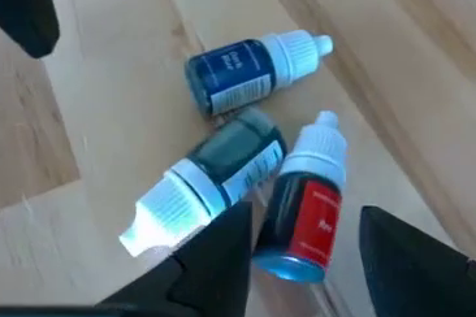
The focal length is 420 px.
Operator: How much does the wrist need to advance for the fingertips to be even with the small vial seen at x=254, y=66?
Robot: 34 mm
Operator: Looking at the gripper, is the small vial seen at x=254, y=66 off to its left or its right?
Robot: left
